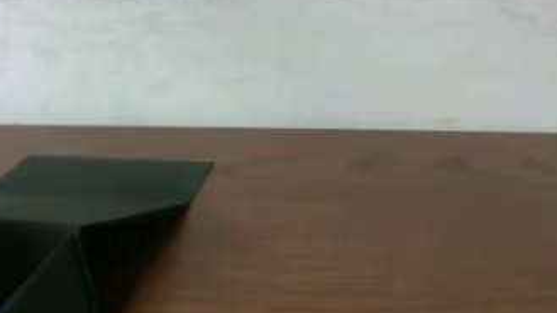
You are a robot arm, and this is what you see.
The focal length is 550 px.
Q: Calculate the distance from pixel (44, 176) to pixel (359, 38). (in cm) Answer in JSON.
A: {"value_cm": 34.4}
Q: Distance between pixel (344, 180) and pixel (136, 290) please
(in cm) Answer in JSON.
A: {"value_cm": 21.5}
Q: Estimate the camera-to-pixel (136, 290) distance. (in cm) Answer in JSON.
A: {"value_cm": 38.4}
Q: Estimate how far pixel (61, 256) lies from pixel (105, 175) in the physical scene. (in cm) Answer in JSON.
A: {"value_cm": 25.4}
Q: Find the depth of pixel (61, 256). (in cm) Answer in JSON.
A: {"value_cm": 29.9}
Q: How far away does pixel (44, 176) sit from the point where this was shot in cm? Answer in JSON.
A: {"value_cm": 54.9}
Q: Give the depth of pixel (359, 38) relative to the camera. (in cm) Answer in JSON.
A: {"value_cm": 57.9}
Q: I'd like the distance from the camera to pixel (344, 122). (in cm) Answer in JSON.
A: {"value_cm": 62.0}
